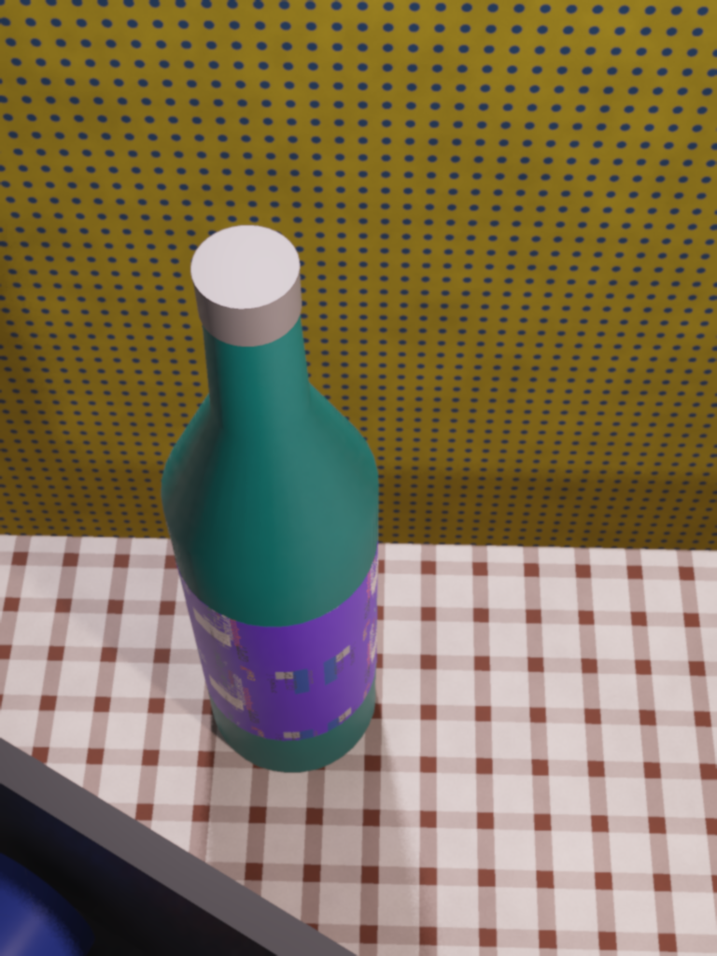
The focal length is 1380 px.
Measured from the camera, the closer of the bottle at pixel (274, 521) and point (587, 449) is the bottle at pixel (274, 521).
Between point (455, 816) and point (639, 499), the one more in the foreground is point (455, 816).
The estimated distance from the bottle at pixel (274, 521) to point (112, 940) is 23.5 centimetres.
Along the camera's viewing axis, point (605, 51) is 77.9 centimetres out.
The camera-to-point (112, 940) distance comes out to 57.7 centimetres.
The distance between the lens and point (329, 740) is 59.6 centimetres.
